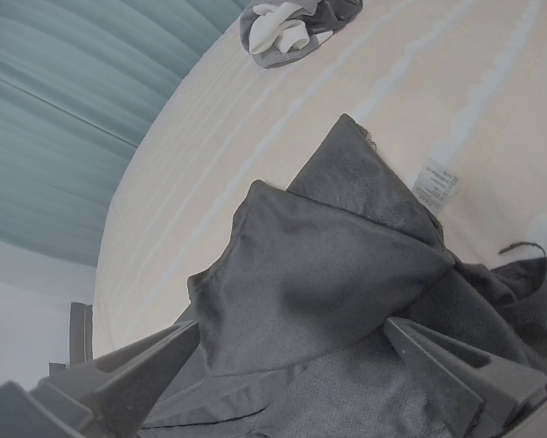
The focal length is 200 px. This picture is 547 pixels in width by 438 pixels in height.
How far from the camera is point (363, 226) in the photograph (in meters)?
0.10

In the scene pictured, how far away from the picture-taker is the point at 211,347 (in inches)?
5.97

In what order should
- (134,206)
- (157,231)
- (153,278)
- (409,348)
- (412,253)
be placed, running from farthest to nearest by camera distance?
(134,206) → (157,231) → (153,278) → (412,253) → (409,348)

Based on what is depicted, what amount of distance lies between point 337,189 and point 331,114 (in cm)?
8.9

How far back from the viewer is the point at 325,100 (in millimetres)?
181

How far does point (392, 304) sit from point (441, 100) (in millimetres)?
148

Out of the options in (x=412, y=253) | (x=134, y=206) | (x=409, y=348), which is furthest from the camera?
(x=134, y=206)

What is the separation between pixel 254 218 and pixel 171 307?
0.18 metres

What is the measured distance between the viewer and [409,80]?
12.7cm

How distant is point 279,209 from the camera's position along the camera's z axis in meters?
0.16

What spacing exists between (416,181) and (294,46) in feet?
0.83

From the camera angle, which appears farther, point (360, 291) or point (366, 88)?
point (366, 88)

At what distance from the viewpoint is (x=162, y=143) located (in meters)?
0.59

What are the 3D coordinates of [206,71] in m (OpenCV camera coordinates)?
(-0.233, -0.499, 0.583)

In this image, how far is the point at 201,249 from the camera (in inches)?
9.16

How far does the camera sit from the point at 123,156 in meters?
1.32

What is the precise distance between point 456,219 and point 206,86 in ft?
2.00

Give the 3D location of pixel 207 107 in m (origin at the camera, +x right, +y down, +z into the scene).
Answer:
(-0.143, -0.240, 0.396)

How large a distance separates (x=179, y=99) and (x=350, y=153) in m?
0.86

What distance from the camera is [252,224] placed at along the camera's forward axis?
0.18 m

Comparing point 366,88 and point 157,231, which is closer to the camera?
point 366,88

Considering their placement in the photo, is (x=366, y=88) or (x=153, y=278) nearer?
(x=366, y=88)

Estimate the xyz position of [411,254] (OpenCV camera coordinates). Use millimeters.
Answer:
(66, 17, 85)
